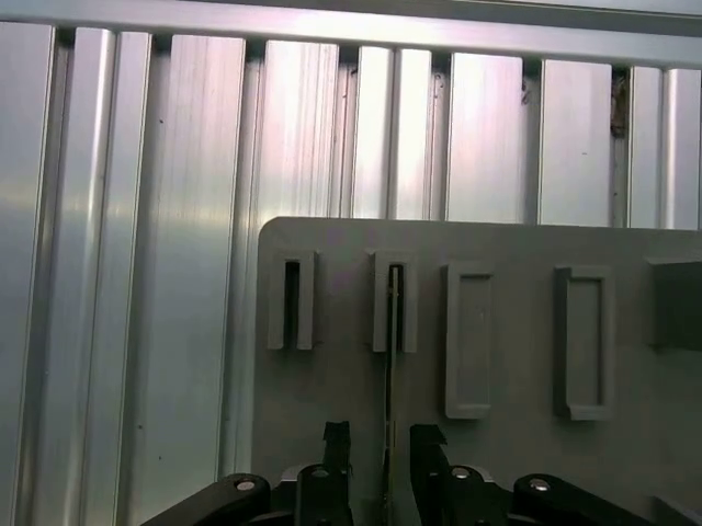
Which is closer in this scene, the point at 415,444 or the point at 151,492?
the point at 415,444

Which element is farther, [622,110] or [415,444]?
[622,110]

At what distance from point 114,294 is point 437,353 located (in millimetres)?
133

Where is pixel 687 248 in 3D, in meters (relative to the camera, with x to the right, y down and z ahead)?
(0.140, -0.009, 0.177)

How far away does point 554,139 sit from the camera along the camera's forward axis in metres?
0.186

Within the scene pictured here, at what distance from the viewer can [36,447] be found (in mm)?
174

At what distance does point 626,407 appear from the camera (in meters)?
0.174

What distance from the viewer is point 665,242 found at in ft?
0.582

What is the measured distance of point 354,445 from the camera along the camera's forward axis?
17.0cm

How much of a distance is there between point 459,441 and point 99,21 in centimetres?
22.8

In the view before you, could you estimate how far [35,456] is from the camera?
0.173 metres

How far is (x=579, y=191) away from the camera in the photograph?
185 mm

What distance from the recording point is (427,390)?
0.170 metres

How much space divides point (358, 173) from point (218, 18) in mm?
89

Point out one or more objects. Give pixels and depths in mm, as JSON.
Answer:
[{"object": "slotted post", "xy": [393, 306], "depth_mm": 155}]

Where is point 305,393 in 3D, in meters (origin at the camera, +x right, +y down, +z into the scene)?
(-0.017, 0.049, 0.170)

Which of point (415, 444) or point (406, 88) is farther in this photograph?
point (406, 88)

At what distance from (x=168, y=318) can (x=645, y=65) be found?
233mm
